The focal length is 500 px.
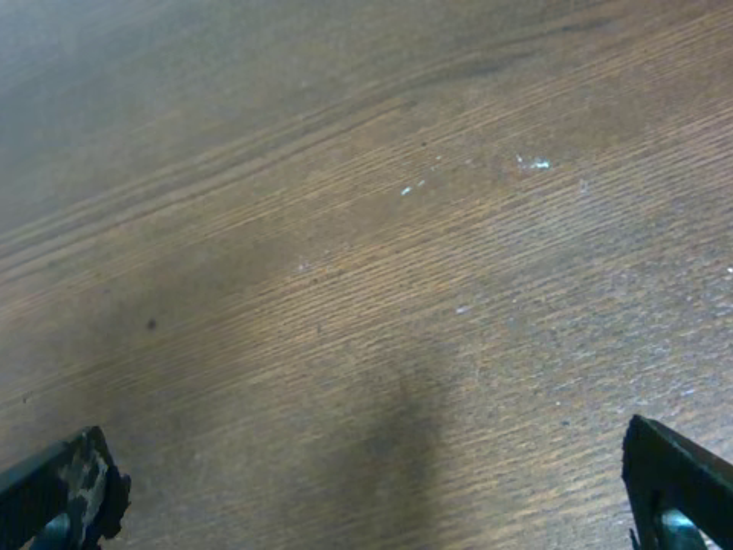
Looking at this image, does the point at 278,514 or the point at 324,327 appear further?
the point at 324,327

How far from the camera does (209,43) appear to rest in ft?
0.992

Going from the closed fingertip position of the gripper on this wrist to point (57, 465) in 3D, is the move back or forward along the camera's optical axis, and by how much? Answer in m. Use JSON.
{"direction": "back", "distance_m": 0.021}

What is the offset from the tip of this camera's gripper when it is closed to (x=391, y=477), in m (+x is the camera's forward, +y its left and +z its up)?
(0.074, -0.012, -0.034)

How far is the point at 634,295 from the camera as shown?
17.9 centimetres

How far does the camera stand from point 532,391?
6.76 inches

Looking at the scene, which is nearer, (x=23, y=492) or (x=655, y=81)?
(x=23, y=492)

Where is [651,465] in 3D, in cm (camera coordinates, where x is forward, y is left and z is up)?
(8.0, -4.5, -3.0)

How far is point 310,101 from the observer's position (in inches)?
10.17

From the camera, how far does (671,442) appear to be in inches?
3.09

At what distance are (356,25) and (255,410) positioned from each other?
215mm

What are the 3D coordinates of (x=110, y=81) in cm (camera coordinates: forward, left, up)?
(30.9, 16.4, 12.4)

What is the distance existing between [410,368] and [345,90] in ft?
0.494

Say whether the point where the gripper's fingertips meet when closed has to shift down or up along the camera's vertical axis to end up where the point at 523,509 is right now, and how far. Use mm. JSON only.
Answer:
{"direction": "down", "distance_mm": 39}

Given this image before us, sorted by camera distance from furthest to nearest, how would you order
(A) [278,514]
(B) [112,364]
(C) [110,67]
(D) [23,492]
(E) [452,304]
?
(C) [110,67], (B) [112,364], (E) [452,304], (A) [278,514], (D) [23,492]

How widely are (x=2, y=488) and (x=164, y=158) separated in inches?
8.97

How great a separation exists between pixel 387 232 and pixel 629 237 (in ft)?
0.305

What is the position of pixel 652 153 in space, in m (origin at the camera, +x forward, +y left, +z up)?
(0.201, -0.114, 0.049)

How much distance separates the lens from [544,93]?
0.742ft

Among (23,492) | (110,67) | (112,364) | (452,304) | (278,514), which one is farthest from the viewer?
(110,67)

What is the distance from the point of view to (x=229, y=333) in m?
0.207

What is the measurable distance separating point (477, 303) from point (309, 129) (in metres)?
0.126

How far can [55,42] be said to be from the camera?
347mm

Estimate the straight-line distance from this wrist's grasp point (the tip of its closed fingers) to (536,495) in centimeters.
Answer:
9.2

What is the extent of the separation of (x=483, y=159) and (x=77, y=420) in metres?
0.208

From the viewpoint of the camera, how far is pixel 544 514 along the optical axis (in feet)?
0.510

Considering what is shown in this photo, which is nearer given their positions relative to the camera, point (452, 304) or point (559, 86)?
point (452, 304)
